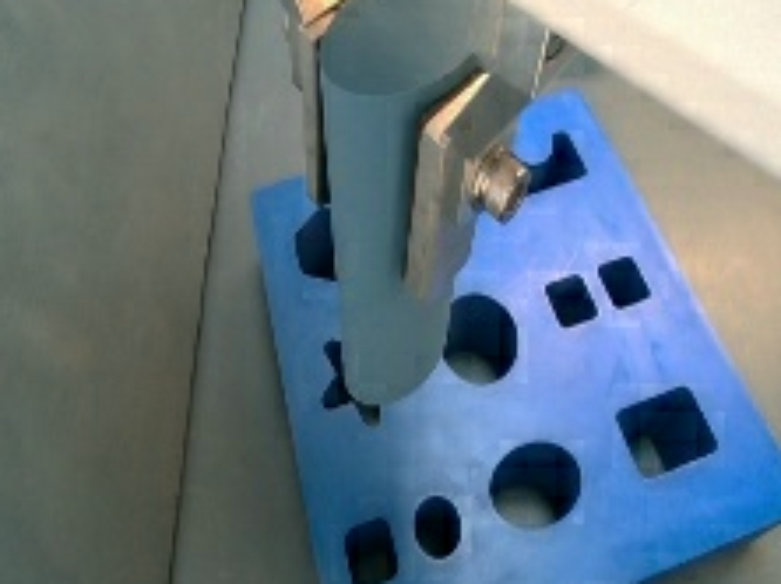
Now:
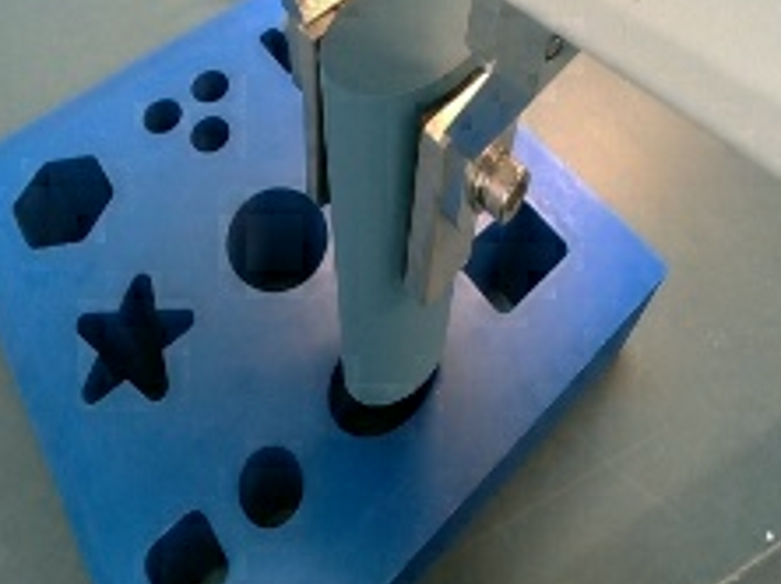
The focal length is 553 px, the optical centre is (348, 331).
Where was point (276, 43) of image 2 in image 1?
hidden
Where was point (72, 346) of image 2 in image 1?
[319, 361]
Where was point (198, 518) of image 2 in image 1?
[383, 525]
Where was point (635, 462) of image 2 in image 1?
out of view
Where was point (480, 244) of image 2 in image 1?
[639, 408]
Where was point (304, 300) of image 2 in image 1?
[487, 397]
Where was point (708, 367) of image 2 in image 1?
out of view
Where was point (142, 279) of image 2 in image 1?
hidden
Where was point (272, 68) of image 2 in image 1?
hidden
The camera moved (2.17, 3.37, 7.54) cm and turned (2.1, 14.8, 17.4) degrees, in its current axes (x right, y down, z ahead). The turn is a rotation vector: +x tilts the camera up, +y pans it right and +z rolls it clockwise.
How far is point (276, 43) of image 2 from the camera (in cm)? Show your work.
Same point in image 1: hidden, so can't triangulate
Depth by eye ~ 29.6 cm
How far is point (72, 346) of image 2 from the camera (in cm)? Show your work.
Same point in image 1: (319, 361)
Lens distortion: small
Without the rotation = (319, 361) rotated by (-2.1, -14.8, -17.4) degrees = (187, 413)
Disparity in x = 187 - 72 = 115 px
Pixels from centre = 187 - 348 = -161 px
Depth = (focal length * move right - pixels from centre * move ahead) / disparity = (553 * 2.17 - (-161) * 7.54) / 115 = (1200.01 - (-1213.94)) / 115 = 2413.95 / 115 = 21.0 cm
